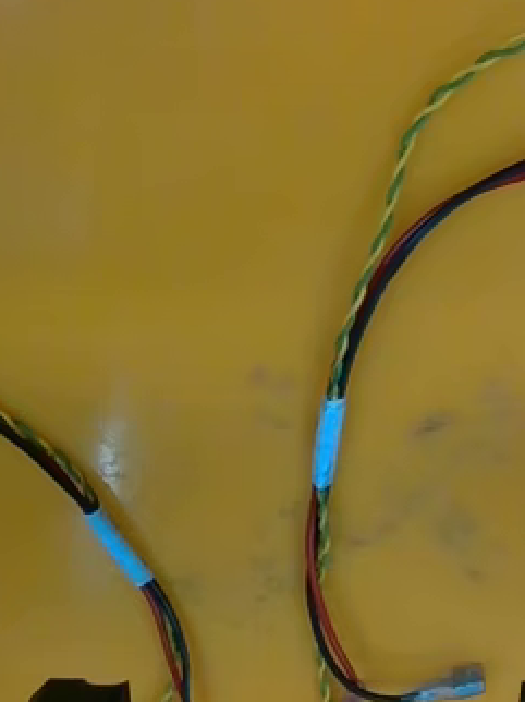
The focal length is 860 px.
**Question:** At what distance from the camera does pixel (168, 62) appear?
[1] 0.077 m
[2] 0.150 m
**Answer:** [2] 0.150 m

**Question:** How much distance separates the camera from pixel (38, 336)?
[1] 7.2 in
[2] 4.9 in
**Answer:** [1] 7.2 in

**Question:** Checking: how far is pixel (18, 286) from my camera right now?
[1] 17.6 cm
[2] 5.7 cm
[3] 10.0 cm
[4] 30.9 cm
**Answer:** [1] 17.6 cm

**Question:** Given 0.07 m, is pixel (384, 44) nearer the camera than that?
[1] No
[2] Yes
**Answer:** [1] No

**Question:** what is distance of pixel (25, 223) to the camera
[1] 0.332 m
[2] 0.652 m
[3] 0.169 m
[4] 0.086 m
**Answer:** [3] 0.169 m

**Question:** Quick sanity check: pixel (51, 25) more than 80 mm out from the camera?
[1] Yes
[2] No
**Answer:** [1] Yes

